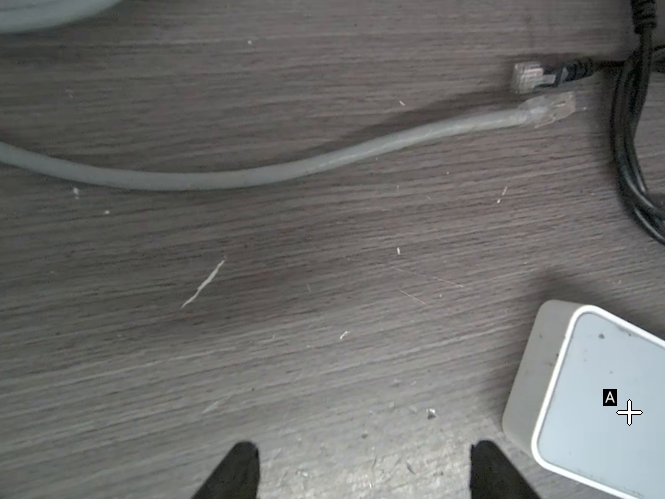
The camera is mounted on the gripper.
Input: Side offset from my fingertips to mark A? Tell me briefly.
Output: Looks like 123 mm right.
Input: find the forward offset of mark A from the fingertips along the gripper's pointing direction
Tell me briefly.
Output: Mark A: 61 mm.
